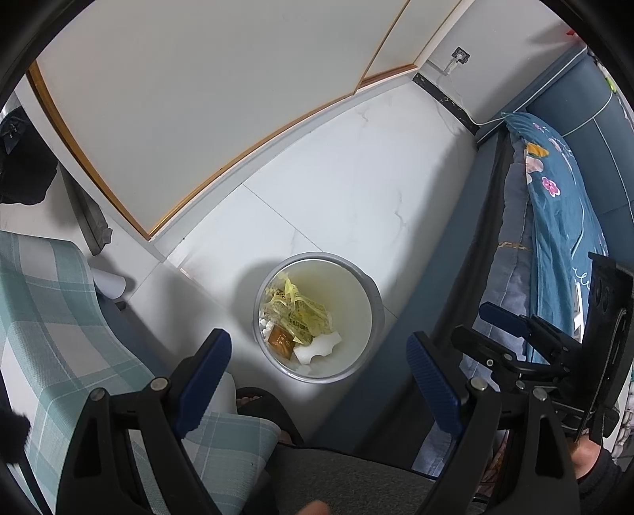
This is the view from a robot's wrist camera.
camera distance: the round grey trash bin @ (379, 313) less than the point at (323, 407)? Return a boolean.
True

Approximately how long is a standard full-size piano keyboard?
A standard full-size piano keyboard is approximately 1.2 metres long.

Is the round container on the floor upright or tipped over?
Upright

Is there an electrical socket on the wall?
Yes, there is an electrical socket on the wall.

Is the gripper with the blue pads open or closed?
Open

